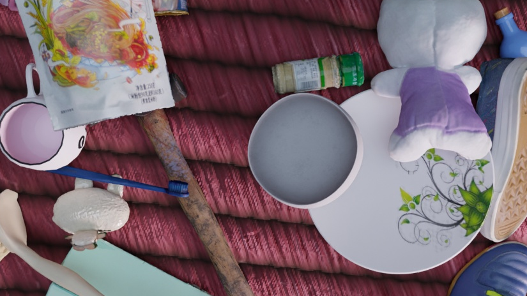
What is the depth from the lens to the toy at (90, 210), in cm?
70.0
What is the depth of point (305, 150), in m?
0.667
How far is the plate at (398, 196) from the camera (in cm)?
72.1
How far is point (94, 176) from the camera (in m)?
0.690
